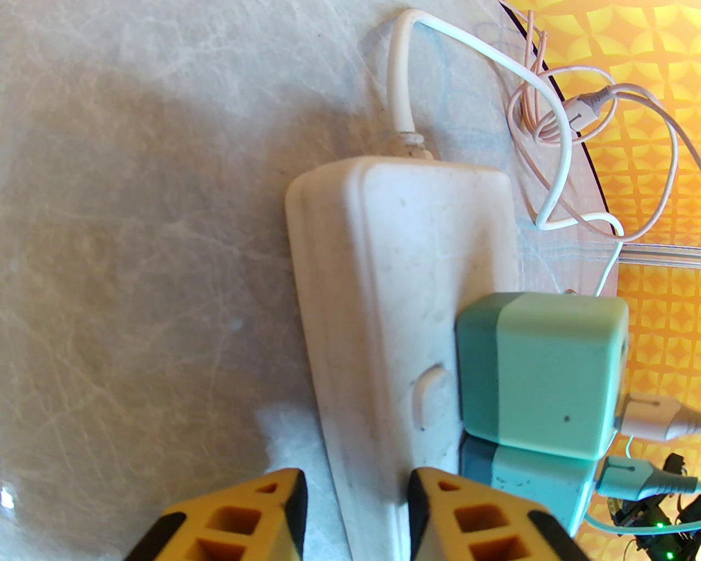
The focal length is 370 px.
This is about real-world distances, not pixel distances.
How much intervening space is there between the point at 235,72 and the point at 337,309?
0.068 metres

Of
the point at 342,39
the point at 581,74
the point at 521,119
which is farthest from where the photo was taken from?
the point at 581,74

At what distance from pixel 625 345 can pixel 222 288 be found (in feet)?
0.350

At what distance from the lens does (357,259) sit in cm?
7.5

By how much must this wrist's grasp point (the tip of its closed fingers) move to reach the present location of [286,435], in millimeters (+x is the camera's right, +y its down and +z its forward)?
(-12, -5, 8)

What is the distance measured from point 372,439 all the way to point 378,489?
0.73 inches

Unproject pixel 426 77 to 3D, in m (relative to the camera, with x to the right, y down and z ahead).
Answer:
(0.034, -0.092, 0.133)

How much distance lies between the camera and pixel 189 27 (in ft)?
0.224

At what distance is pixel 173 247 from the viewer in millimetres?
76

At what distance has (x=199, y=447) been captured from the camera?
0.267ft

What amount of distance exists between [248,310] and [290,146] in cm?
4.5

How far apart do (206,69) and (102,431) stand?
0.300 feet

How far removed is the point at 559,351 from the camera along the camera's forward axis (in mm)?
76

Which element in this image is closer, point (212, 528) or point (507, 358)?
point (212, 528)

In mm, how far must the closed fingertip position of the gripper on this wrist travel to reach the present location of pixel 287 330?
38

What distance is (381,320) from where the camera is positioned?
78 millimetres

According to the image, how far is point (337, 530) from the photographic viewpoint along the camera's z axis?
0.378 ft

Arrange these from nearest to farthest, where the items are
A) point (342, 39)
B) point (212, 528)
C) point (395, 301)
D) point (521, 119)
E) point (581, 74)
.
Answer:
point (212, 528) < point (395, 301) < point (342, 39) < point (521, 119) < point (581, 74)

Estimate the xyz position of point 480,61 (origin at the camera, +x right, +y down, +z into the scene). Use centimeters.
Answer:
(7.6, -13.2, 16.6)

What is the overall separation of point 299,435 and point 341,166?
7.5 cm

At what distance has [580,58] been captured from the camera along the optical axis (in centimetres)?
24.4

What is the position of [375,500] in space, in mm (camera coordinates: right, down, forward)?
(8, 59, 93)

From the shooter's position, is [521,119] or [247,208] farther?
[521,119]

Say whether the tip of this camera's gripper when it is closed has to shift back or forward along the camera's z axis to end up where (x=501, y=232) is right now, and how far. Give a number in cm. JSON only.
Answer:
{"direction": "forward", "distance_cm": 2.2}

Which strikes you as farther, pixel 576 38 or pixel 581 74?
pixel 581 74

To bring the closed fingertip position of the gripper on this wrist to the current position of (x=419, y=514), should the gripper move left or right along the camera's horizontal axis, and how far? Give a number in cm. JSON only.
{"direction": "right", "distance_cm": 2.2}

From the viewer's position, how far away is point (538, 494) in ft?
0.271
